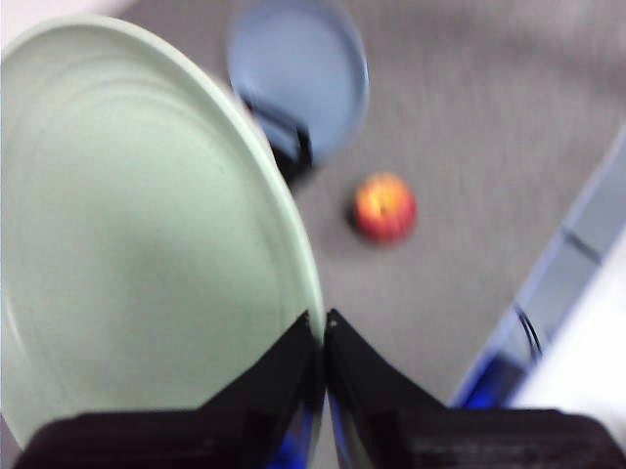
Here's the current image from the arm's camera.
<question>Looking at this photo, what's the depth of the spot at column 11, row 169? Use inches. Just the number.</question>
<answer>7.2</answer>
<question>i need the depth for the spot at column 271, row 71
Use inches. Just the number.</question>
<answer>21.7</answer>
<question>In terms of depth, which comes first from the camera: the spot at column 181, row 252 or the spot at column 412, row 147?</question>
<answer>spot at column 181, row 252</answer>
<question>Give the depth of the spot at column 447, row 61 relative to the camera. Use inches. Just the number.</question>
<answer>25.4</answer>
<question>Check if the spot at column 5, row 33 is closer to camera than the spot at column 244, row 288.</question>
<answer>No</answer>
